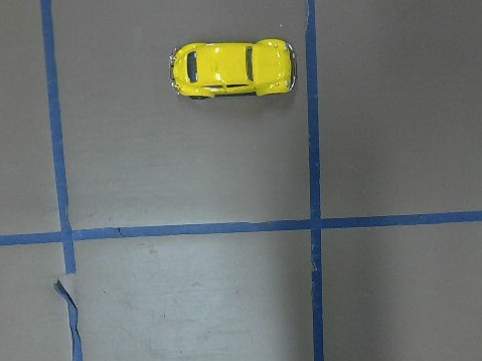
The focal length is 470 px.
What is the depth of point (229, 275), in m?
0.460
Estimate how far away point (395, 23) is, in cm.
43.0
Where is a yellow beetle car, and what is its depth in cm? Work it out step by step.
Pixel: (207, 70)
Edges: (170, 72), (294, 65)
Apparent size = sqrt((294 - 170)**2 + (72 - 65)**2) = 124 px
True size ~ 11.4 cm
Distance = focal length * true size / apparent size = 470 * 11.4 / 124 = 43.2 cm
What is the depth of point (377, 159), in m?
0.446
